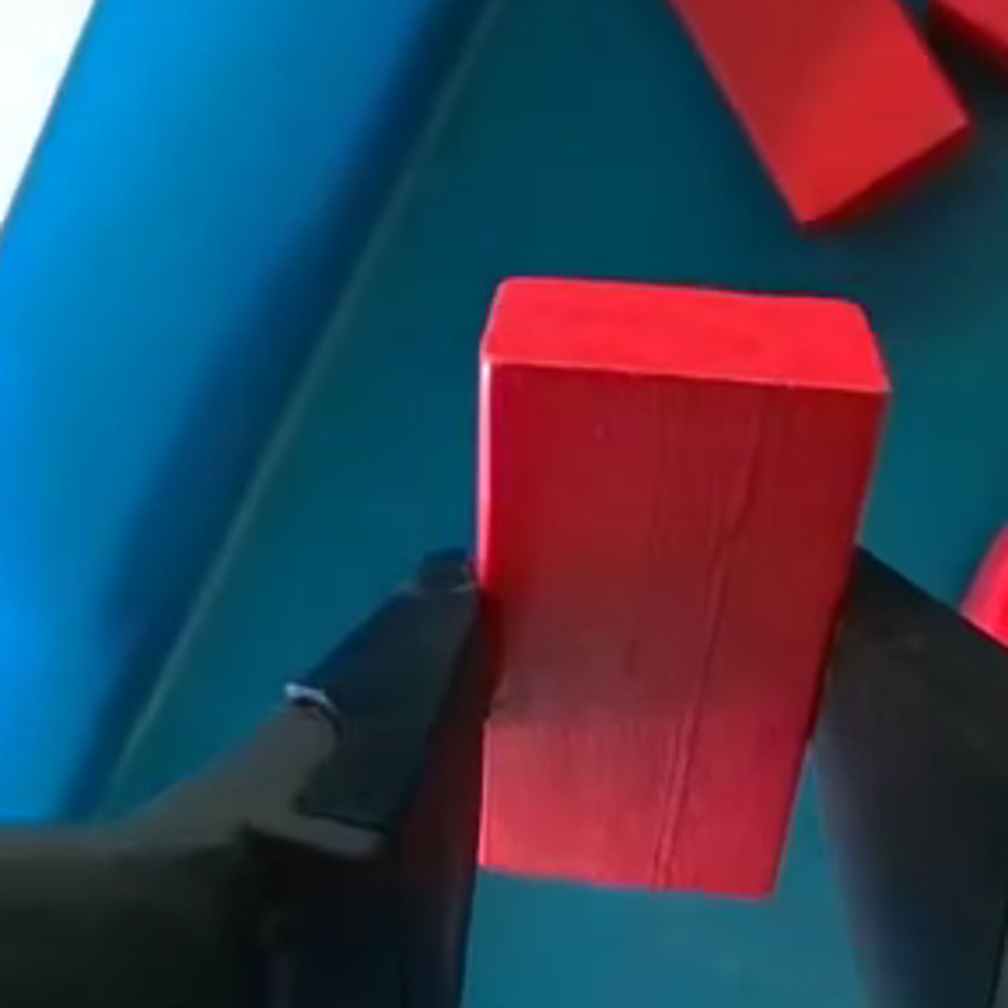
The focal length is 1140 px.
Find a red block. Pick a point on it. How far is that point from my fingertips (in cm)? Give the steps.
Where the fingertips would meet: at (649, 612), depth ≈ 11.0 cm
Red block: at (680, 400), depth ≈ 8.0 cm
Forward = object depth - fingertip depth = 8.0 - 11.0 = -3.0 cm
Right of the fingertips ≈ 0.0 cm
Down from the fingertips ≈ -2.0 cm
Distance = √(forward² + right² + down²) = √((-3.0)² + 0.0² + (-2.0)²) = 3.6 cm
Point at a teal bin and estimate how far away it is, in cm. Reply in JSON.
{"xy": [390, 117], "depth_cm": 17.5}
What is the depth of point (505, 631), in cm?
9.3
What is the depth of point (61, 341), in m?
0.145
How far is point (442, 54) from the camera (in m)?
0.176
